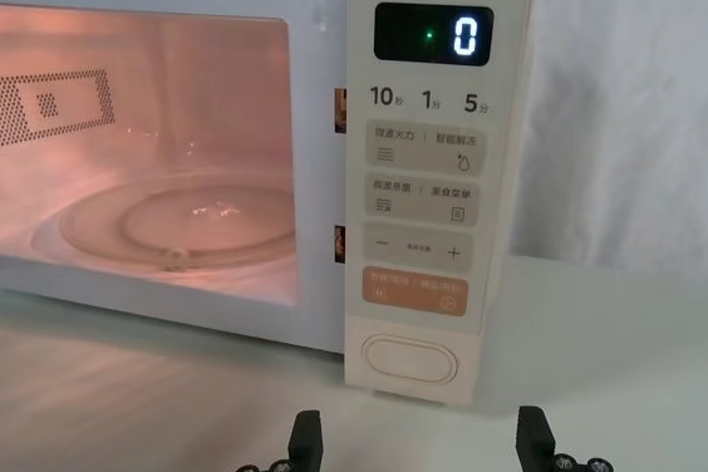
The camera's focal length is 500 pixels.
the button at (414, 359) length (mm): 57
